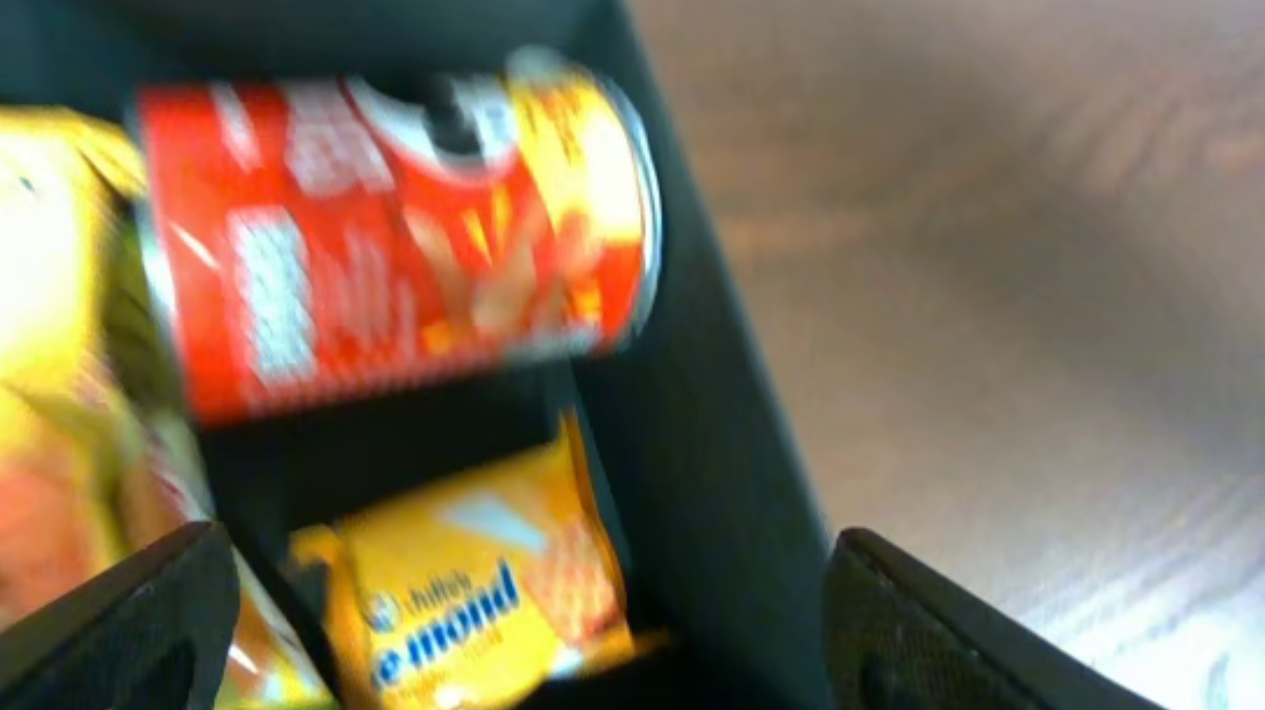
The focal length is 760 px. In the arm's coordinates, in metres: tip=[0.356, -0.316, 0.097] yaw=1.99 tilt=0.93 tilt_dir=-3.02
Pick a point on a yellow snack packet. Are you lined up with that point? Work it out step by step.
Yellow snack packet: pixel (476, 578)
Where the gripper would land if lowered vertically: (394, 592)
Error right in the picture ≈ 0.017 m
Error up in the picture ≈ 0.003 m
Picture right, in the arm's axes = (cos(yaw), sin(yaw)) = (cos(1.99), sin(1.99)) = (-0.407, 0.913)
Picture up, in the arm's axes = (-sin(yaw), cos(yaw)) = (-0.913, -0.407)
Move = error right × picture right + error up × picture up = 0.017 × (-0.407, 0.913) + 0.003 × (-0.913, -0.407) = (-0.010, 0.014) m
New position = tip + move = (0.356, -0.316) + (-0.010, 0.014) = (0.346, -0.302) m
Length of the move = √((-0.010)² + 0.014²) = 0.017 m
Lined up (within 0.02 m)? 0.017 < 0.02, so yes
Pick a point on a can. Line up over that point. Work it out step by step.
Can: pixel (404, 229)
Where the gripper would land if lowered vertically: (394, 592)
Error right in the picture ≈ -0.012 m
Error up in the picture ≈ 0.061 m
Picture right, in the arm's axes = (cos(yaw), sin(yaw)) = (cos(1.99), sin(1.99)) = (-0.407, 0.913)
Picture up, in the arm's axes = (-sin(yaw), cos(yaw)) = (-0.913, -0.407)
Move = error right × picture right + error up × picture up = -0.012 × (-0.407, 0.913) + 0.061 × (-0.913, -0.407) = (-0.051, -0.036) m
New position = tip + move = (0.356, -0.316) + (-0.051, -0.036) = (0.305, -0.352) m
Length of the move = √((-0.051)² + (-0.036)²) = 0.062 m
Lined up already (within 0.02 m)? 0.062 ≥ 0.02, so no
